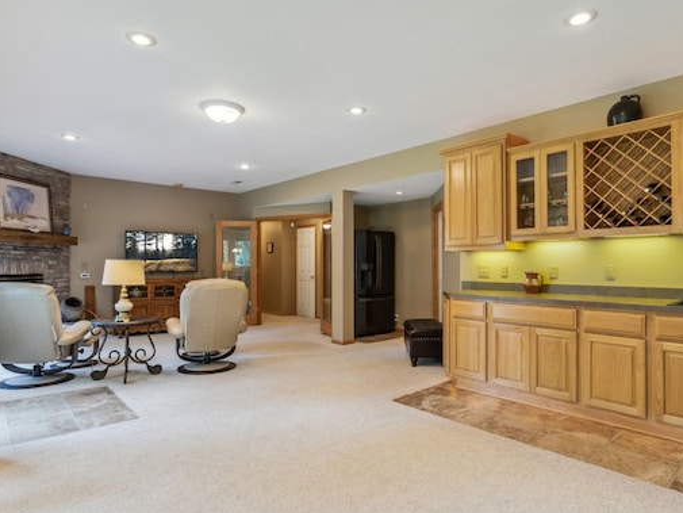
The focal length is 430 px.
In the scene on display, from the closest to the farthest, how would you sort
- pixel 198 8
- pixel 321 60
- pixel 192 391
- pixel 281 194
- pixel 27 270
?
pixel 198 8 < pixel 321 60 < pixel 192 391 < pixel 27 270 < pixel 281 194

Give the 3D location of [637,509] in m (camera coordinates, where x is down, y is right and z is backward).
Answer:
(1.27, 1.49, -2.04)

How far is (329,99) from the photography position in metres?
3.89

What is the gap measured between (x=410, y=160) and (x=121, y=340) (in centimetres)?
536

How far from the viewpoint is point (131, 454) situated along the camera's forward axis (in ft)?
9.28

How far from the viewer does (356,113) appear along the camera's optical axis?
4194 millimetres

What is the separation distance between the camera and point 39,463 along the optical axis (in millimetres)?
2724

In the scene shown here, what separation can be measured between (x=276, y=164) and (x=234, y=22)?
12.6ft

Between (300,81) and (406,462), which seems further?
(300,81)

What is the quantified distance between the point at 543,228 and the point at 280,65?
2.60m

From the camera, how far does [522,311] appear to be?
143 inches

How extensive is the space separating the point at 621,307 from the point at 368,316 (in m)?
4.25

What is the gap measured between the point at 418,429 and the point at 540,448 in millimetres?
836

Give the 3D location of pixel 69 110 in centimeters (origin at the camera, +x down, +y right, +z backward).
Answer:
(-141, -261, -429)

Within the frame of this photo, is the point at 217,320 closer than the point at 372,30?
No

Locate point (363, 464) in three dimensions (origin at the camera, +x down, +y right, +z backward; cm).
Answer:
(128, 14, -258)

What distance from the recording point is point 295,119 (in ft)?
14.6

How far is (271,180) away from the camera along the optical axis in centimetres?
775

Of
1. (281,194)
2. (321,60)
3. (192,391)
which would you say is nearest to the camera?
(321,60)

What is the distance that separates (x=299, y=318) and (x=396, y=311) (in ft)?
9.14

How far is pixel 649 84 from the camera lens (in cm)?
336

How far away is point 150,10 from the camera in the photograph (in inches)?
101

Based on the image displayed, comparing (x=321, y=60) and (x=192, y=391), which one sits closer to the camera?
(x=321, y=60)
